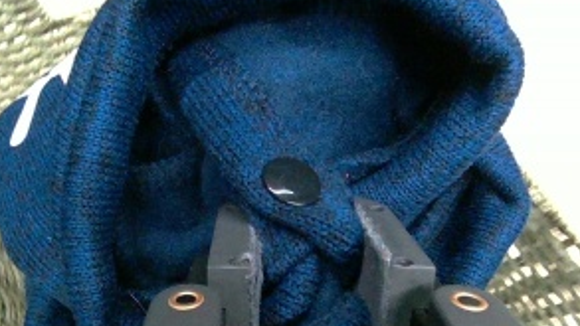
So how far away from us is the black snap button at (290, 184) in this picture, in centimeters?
9.0 cm
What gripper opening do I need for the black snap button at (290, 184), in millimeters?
12 mm
